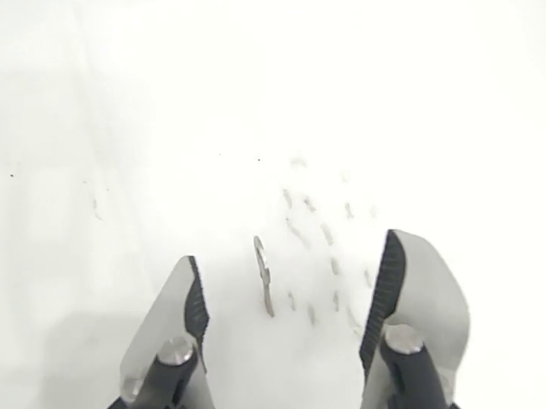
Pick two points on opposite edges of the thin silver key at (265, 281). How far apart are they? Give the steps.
Actual size ≈ 3.3 cm
Endpoints: (258, 237), (272, 317)
Apparent size = sqrt((272 - 258)^2 + (317 - 237)^2) = 81 px
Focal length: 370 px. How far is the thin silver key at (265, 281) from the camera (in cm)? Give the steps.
Depth = focal length * actual size / apparent size = 370 * 3.3 / 81 = 15.1 cm
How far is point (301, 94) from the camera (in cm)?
16.5
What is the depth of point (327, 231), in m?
0.156
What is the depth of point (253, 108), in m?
0.160
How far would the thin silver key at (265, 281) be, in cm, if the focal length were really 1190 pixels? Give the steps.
Depth = focal length * actual size / apparent size = 1190 * 3.3 / 81 = 48.5 cm
